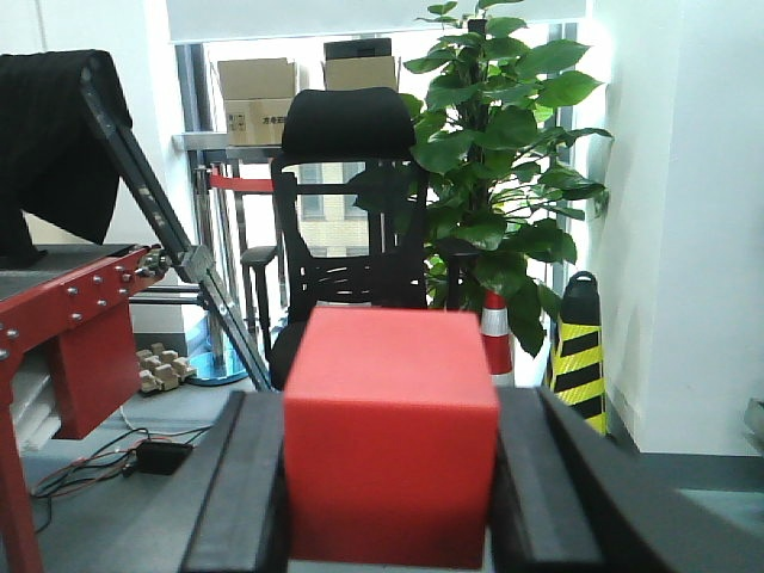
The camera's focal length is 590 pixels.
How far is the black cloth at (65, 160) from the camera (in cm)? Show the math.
Real size ≈ 38.7 cm
Opposite edges: (65, 51), (65, 228)
Size in pixels = 228 - 51 = 177 px
Depth = focal length · real size / size in pixels = 590 · 38.7 / 177 = 129.0 cm
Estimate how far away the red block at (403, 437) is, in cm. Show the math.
Real size ≈ 3.0 cm
Opposite edges: (285, 432), (496, 441)
Size in pixels = √((496 - 285)² + (441 - 432)²) = 211 px
Depth = focal length · real size / size in pixels = 590 · 3.0 / 211 = 8.4 cm
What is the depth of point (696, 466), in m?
1.671
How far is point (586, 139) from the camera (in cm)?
230.1
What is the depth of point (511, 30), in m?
1.935
